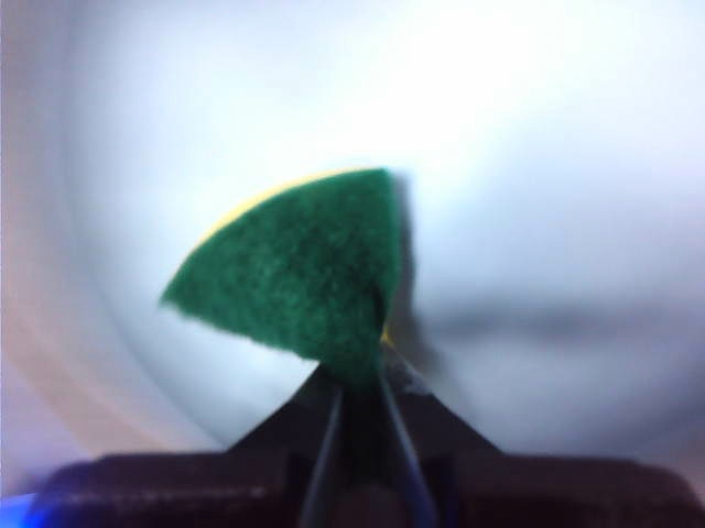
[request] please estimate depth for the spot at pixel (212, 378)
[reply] ~0.196 m.
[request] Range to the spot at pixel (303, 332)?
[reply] ~0.123 m.
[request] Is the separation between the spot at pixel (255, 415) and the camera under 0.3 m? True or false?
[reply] True.
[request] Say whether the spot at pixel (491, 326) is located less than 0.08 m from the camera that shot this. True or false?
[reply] False.
